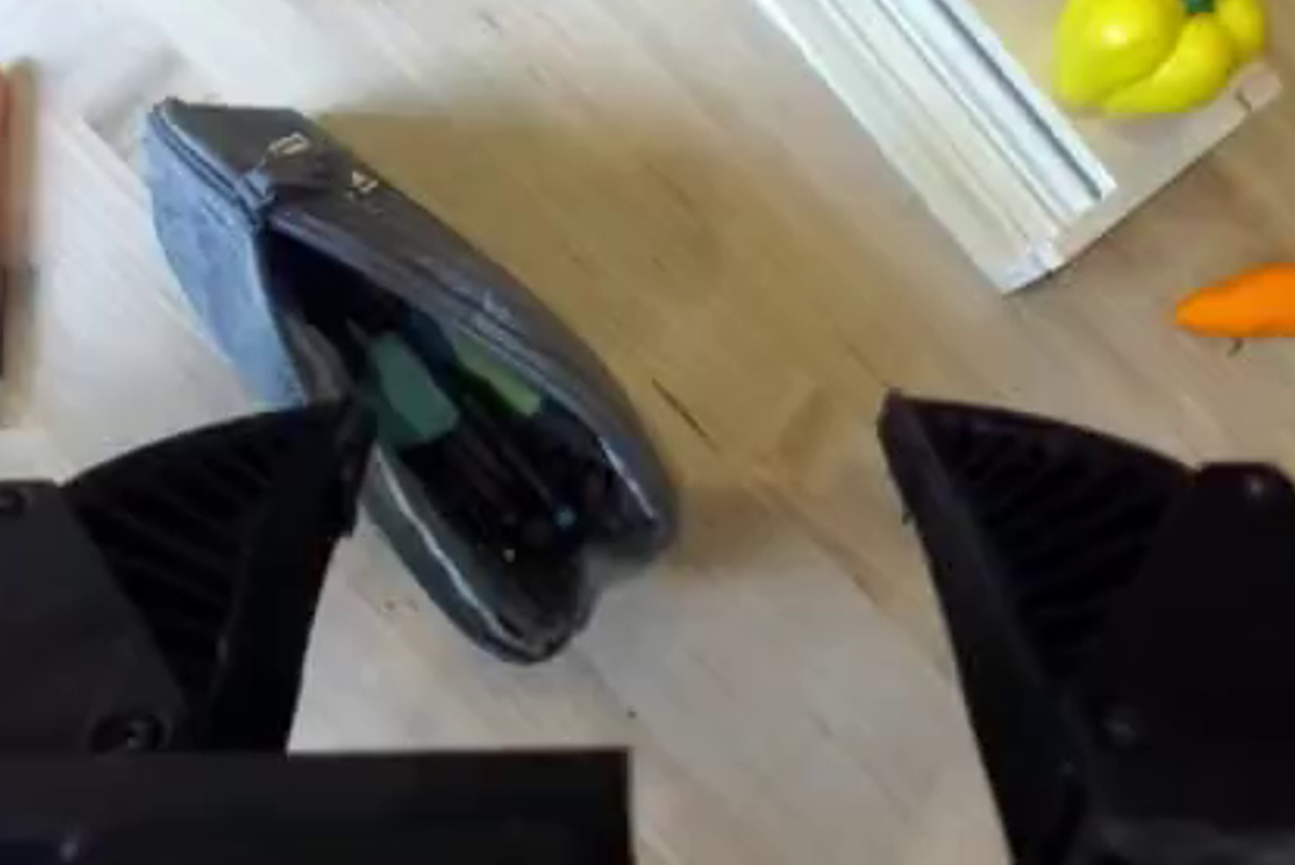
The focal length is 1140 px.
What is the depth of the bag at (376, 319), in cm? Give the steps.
Actual span ≈ 22.4 cm
Opposite edges: (194, 108), (602, 580)
Apparent span = sqrt((602 - 194)^2 + (580 - 108)^2) = 624 px
Depth = focal length * actual span / apparent span = 1140 * 22.4 / 624 = 40.9 cm
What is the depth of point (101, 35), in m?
0.473
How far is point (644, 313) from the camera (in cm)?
45.4
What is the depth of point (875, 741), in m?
0.430
